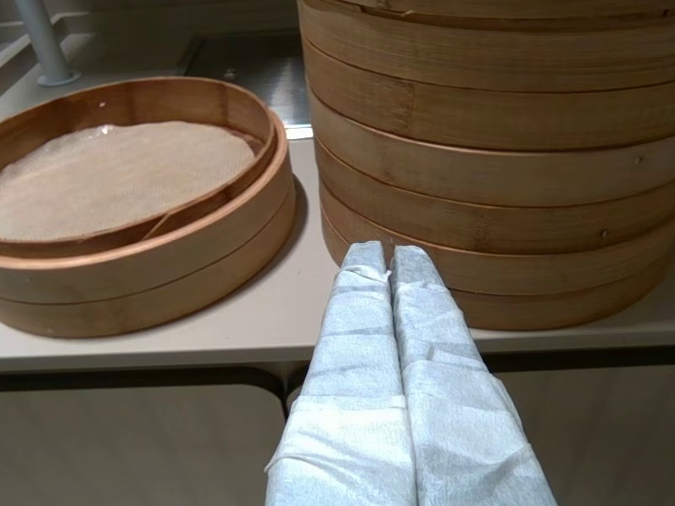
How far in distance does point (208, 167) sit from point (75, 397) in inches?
8.22

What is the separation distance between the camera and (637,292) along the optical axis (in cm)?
35.4

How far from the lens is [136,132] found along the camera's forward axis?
52.7 centimetres

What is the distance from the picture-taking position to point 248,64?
2.467 ft

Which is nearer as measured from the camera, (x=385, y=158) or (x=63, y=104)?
(x=385, y=158)

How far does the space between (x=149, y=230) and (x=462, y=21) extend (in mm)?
216

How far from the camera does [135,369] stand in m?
0.383

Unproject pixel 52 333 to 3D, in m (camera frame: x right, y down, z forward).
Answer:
(-0.195, 0.055, 0.372)

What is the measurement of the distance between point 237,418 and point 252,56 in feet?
1.786

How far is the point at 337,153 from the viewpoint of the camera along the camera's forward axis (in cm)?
34.3

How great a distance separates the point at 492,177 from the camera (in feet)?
0.951

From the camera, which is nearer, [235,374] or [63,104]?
[235,374]

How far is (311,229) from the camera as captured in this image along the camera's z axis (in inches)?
17.44

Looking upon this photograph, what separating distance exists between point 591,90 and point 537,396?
0.712 ft

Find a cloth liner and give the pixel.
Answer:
(113, 177)

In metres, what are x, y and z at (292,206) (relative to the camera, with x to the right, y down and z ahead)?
(-0.036, -0.036, 0.439)

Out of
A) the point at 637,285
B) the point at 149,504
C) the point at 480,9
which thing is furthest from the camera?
the point at 149,504

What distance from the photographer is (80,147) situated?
20.18 inches
